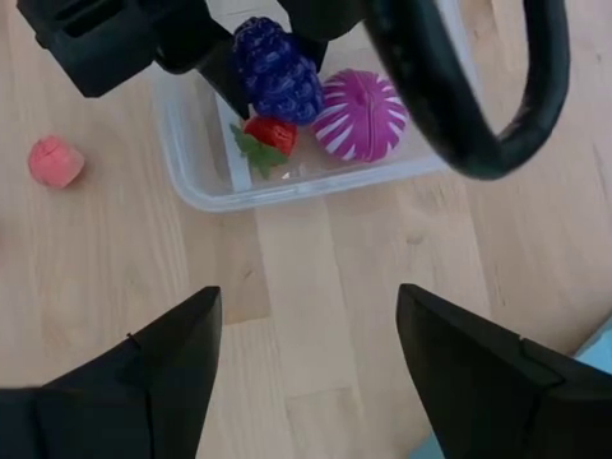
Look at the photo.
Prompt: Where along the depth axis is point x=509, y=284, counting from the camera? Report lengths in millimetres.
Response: 283 mm

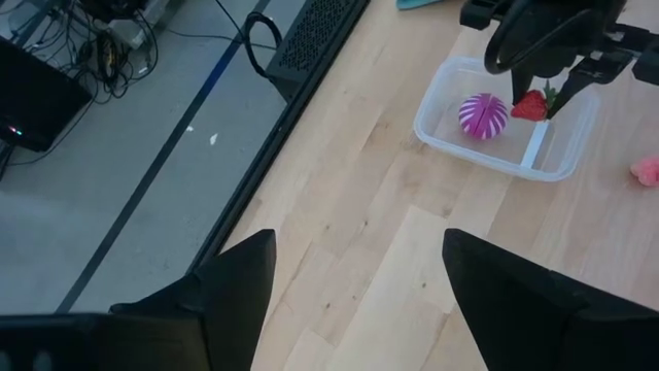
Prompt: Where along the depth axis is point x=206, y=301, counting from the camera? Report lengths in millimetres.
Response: 62 mm

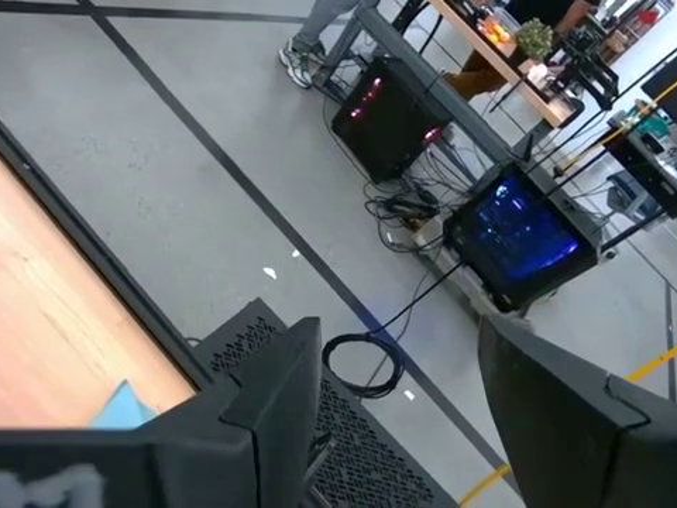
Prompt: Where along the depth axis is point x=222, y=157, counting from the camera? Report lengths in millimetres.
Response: 2053 mm

